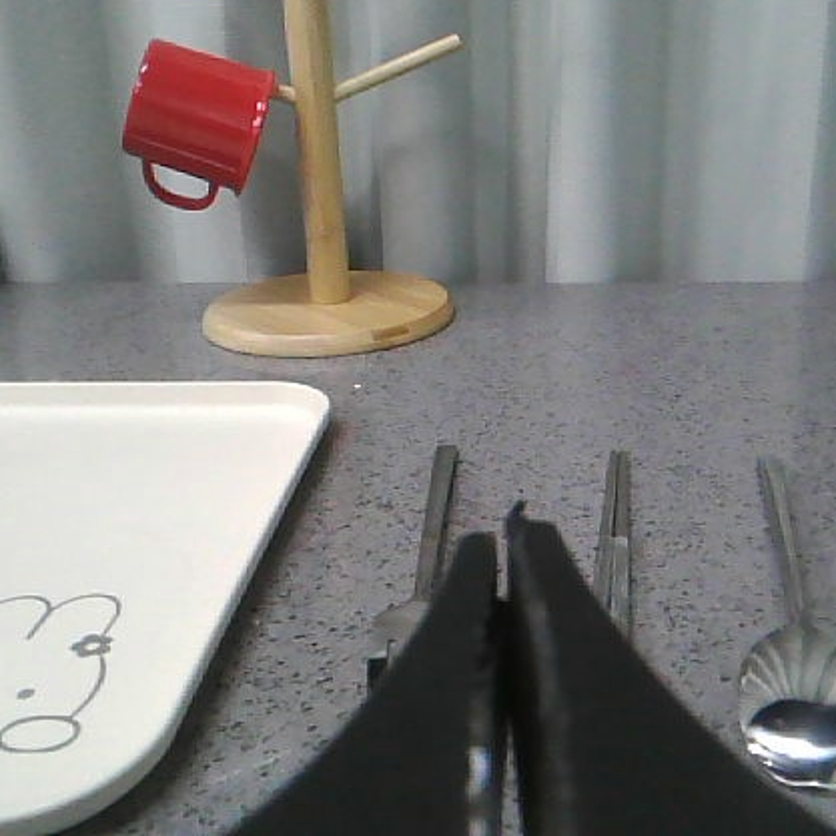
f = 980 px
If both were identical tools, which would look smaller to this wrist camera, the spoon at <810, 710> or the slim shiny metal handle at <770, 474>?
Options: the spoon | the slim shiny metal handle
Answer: the slim shiny metal handle
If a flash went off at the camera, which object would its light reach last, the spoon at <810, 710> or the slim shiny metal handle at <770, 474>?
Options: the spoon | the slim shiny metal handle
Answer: the slim shiny metal handle
